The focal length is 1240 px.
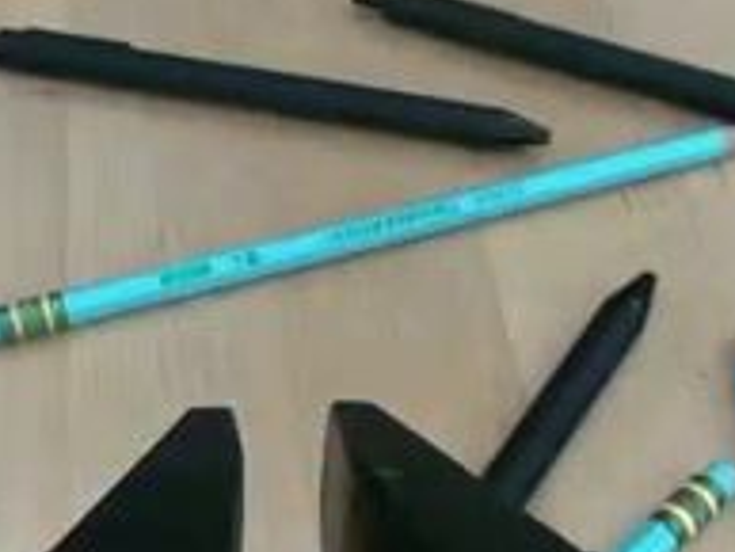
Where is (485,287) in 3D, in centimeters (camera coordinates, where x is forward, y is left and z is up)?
(27.6, -2.4, -0.2)

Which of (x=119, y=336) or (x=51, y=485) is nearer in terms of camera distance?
(x=51, y=485)

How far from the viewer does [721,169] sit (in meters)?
0.30

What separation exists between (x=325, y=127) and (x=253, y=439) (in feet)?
0.29

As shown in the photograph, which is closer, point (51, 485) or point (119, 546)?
point (119, 546)

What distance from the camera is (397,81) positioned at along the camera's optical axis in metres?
0.31

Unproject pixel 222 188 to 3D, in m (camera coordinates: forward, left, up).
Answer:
(0.286, 0.034, 0.020)

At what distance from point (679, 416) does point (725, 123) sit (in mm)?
86

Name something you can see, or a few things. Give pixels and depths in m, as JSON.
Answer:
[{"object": "pen", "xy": [561, 394], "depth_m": 0.255}]

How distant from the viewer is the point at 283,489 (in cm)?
24.2

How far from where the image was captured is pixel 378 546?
8.6 centimetres

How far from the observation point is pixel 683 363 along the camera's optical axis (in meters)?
0.27

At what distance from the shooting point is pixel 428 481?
8.9 cm

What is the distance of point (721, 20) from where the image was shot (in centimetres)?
33.4

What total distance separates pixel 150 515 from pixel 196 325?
0.607 ft

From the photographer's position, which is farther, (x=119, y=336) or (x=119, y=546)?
(x=119, y=336)

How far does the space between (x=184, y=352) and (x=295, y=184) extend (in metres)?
0.05

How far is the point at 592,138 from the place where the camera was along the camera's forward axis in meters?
0.30
